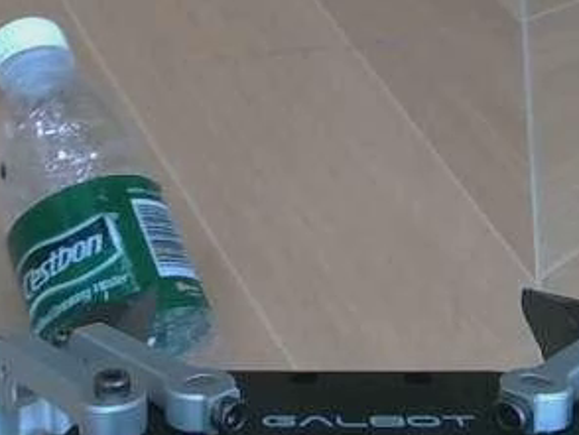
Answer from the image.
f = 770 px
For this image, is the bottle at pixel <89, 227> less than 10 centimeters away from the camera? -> no
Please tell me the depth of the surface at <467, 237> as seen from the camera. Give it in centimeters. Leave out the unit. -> 40.2
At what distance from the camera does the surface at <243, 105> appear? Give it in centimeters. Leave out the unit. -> 39.2
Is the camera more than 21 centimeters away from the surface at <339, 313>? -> yes
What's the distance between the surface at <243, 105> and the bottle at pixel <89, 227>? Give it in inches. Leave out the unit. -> 6.0
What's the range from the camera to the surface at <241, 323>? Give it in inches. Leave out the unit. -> 13.2
